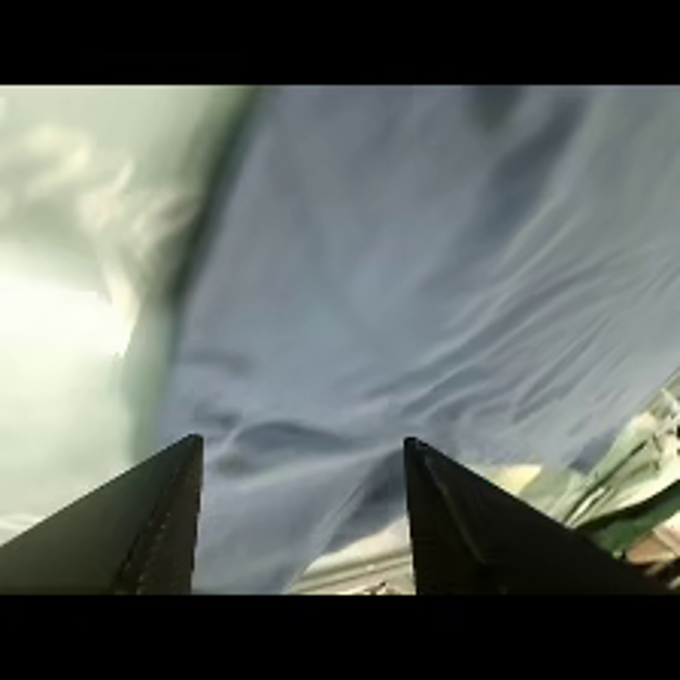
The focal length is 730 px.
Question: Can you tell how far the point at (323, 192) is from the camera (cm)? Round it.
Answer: approximately 20cm

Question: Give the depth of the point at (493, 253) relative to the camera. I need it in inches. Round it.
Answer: approximately 11in

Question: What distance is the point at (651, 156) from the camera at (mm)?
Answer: approximately 313mm

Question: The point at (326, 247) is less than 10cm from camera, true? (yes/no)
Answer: no

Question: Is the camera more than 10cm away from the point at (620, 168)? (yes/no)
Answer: yes

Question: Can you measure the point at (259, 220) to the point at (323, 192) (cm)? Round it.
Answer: approximately 2cm

